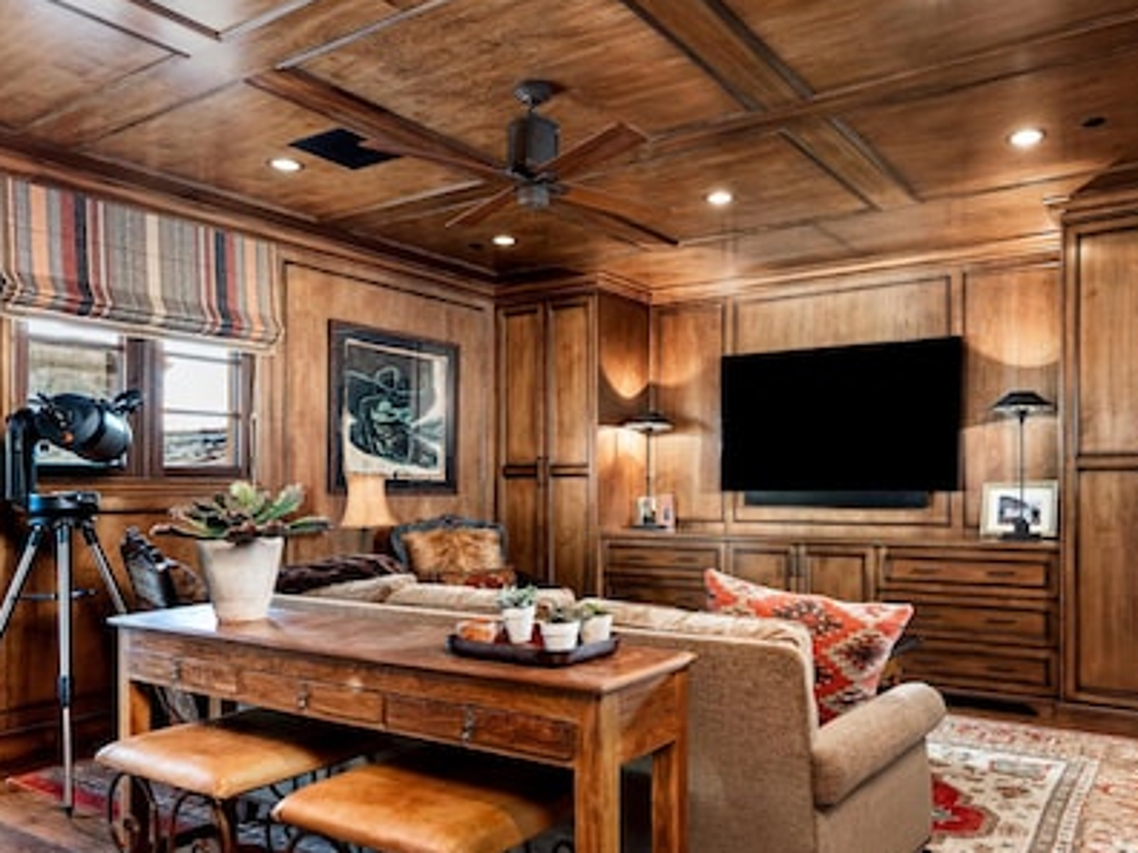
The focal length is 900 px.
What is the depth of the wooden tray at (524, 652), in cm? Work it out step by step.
Opposite edges: (446, 647), (616, 651)
Real size ≈ 36.9 cm
Size in pixels = sqrt((616 - 446)^2 + (651 - 647)^2) = 170 px
Depth = focal length * real size / size in pixels = 900 * 36.9 / 170 = 195.4 cm
